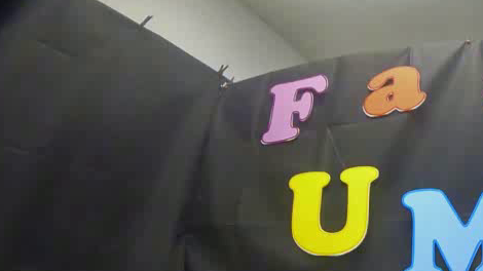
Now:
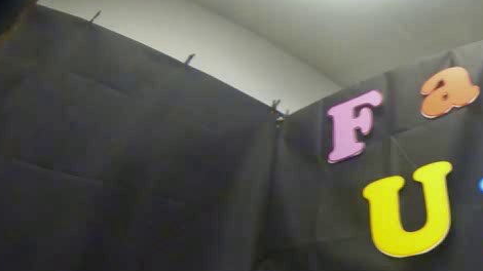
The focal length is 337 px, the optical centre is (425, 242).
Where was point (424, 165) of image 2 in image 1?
[353, 167]
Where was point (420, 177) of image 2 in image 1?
[347, 178]
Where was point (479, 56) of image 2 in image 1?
[437, 59]
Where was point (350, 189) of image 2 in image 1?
[278, 176]
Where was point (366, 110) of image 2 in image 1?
[308, 94]
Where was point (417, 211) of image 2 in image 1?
[338, 213]
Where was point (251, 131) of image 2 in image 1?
[191, 98]
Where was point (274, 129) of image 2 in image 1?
[215, 97]
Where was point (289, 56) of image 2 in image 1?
[253, 14]
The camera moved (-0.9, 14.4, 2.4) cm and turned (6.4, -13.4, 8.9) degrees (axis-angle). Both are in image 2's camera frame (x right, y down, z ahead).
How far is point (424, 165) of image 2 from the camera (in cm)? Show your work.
In image 1: (353, 167)
Lens distortion: too large to triangulate
Depth ≈ 104.2 cm
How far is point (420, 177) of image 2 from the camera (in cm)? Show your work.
In image 1: (347, 178)
Lens distortion: too large to triangulate
Depth ≈ 103.5 cm
